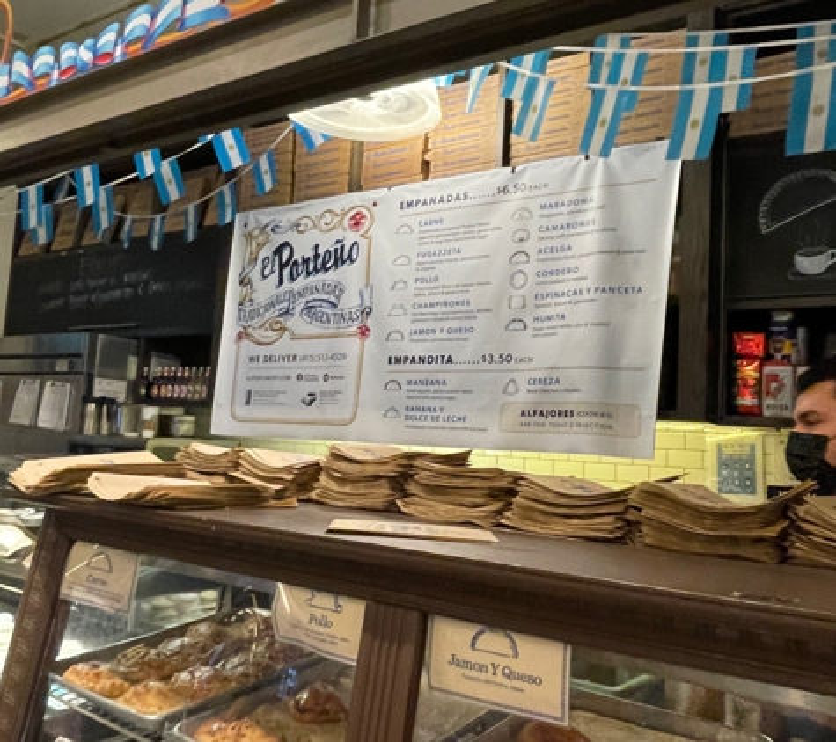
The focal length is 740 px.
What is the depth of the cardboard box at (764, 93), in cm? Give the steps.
Edge pixels: (793, 51), (729, 137)
Actual span ≈ 32.6 cm
Span in the image = √((793 - 729)² + (137 - 51)²) = 107 px
Distance from the camera = focal length × actual span / span in the image = 740 × 32.6 / 107 = 225.5 cm
